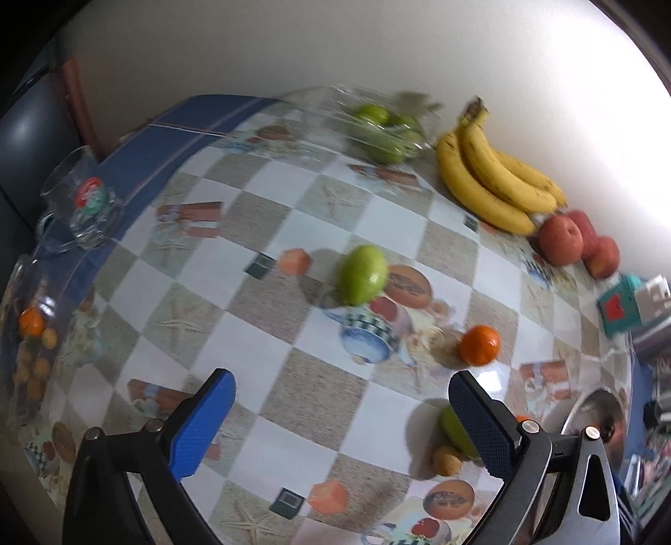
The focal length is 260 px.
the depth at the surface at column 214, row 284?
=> 21.3 centimeters
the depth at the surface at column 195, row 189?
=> 25.6 centimeters
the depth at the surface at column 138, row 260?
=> 21.3 centimeters
